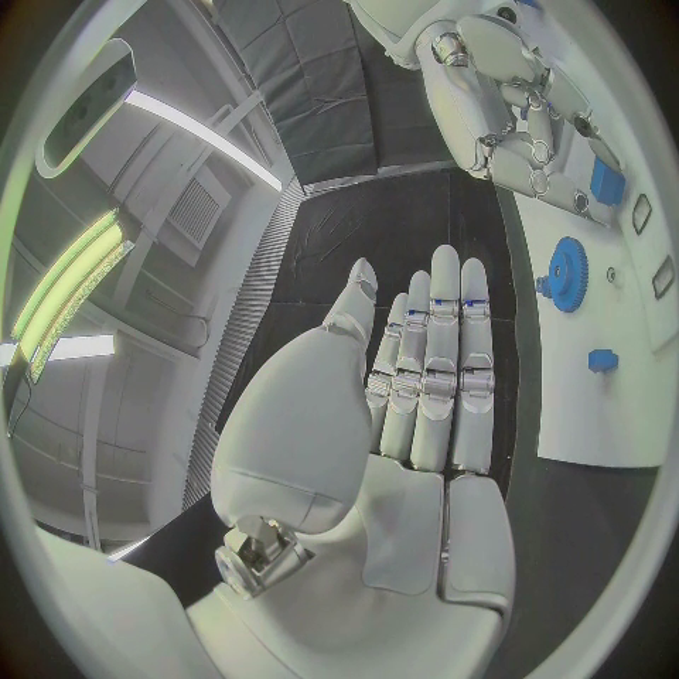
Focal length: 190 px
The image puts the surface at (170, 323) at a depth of 5.5 ft.
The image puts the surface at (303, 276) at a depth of 3.6 ft.
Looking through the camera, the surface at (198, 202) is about 5.6 ft away.
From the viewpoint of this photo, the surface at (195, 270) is 6.2 ft away.
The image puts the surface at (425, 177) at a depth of 3.1 ft.
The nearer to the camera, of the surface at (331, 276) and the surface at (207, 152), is the surface at (331, 276).
